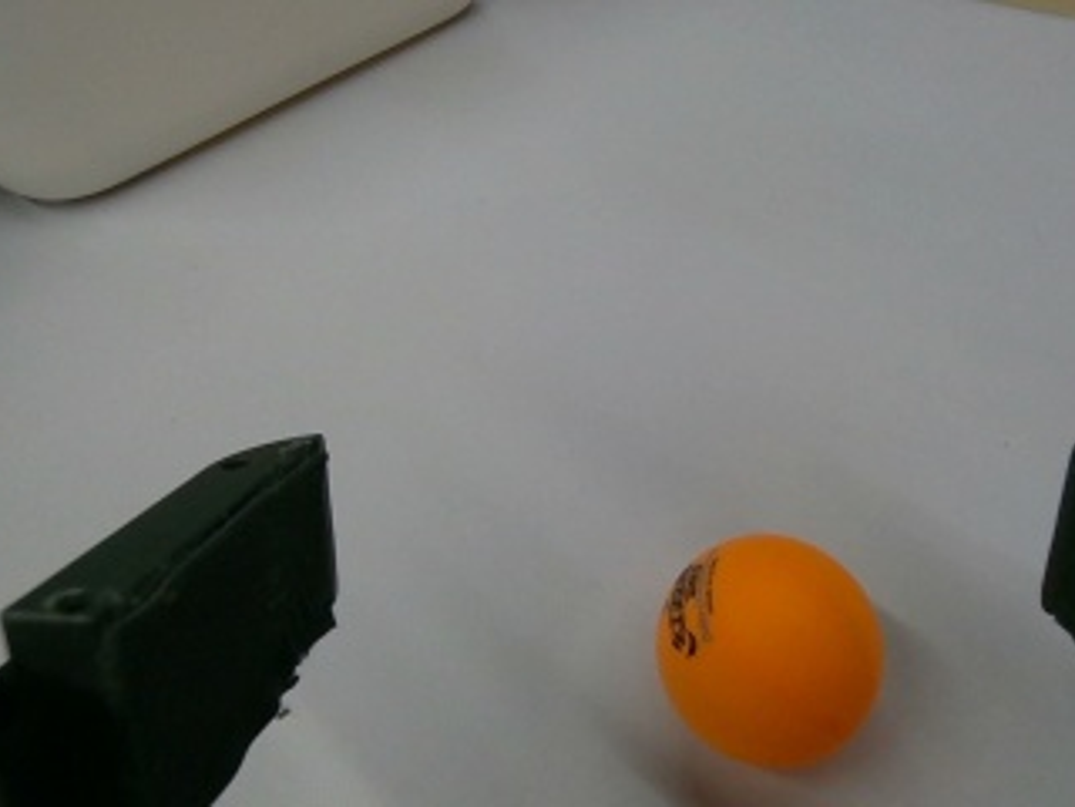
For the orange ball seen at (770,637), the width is 4 cm.
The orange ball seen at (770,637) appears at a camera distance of 12 cm.
